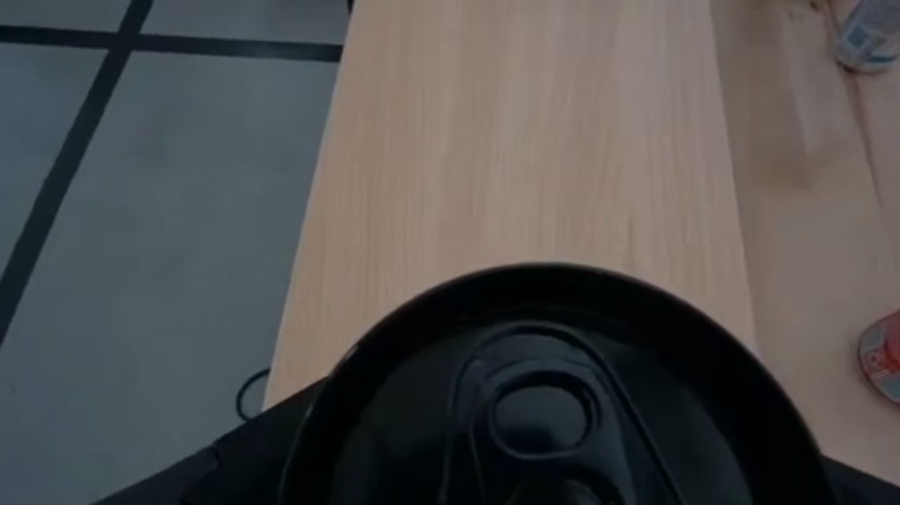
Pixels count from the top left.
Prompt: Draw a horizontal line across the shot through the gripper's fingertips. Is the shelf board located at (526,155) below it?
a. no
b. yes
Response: a. no

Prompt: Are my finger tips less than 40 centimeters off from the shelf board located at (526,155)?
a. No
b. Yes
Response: b. Yes

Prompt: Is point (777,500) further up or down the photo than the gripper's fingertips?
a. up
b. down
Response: b. down

